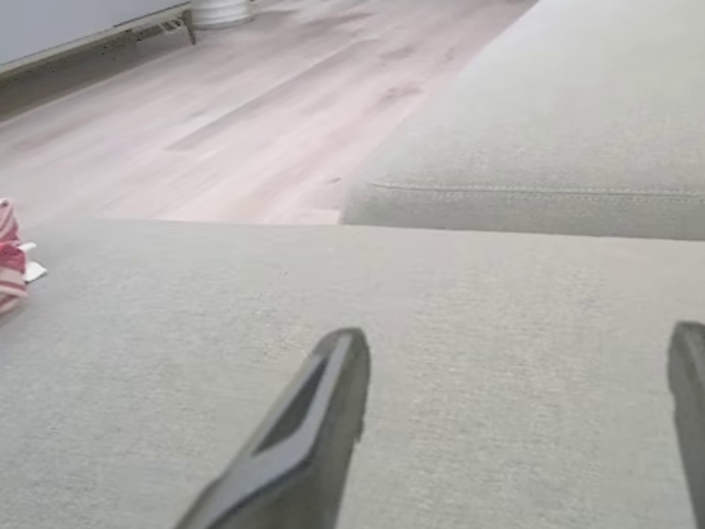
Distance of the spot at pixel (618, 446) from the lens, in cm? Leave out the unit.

28.2

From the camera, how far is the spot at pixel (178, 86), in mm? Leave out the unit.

2712

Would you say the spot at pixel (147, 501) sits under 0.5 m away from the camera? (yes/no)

Yes

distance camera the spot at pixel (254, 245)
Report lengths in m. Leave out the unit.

0.553

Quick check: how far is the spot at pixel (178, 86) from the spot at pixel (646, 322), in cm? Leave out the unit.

254.3

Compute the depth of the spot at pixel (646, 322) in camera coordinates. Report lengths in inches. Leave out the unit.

14.0

